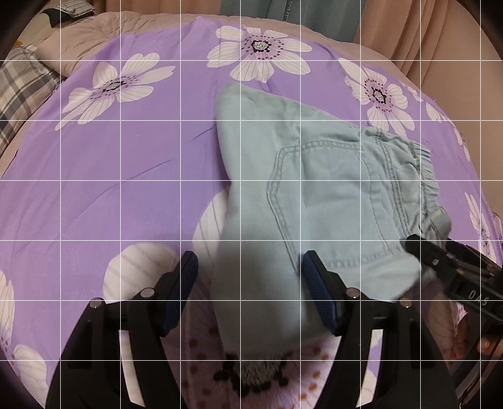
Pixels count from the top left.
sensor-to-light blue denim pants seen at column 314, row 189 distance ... 13.0 cm
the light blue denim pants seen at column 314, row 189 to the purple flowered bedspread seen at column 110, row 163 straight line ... 19.1 cm
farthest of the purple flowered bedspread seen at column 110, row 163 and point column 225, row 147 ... The purple flowered bedspread seen at column 110, row 163
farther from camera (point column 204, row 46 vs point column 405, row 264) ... Point column 204, row 46
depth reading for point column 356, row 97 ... 29.4 cm
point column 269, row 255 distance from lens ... 10.2 cm
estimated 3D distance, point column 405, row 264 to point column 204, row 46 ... 48.6 cm
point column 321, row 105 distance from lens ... 26.3 cm
